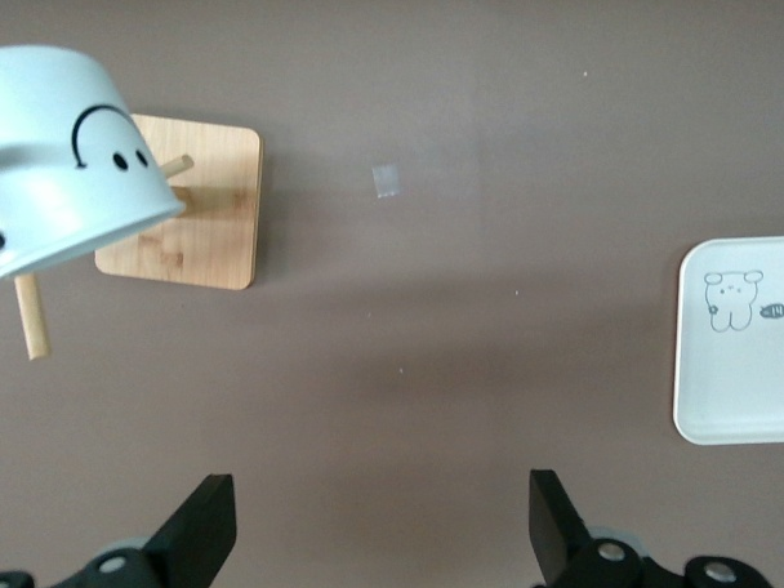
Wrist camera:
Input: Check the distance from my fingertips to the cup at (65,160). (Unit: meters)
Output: ~0.204 metres
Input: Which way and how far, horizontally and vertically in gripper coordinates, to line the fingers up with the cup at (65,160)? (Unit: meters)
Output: 0.151 metres to the left / 0.118 metres up
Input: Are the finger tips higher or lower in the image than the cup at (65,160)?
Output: lower
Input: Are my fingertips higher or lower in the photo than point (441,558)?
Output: higher
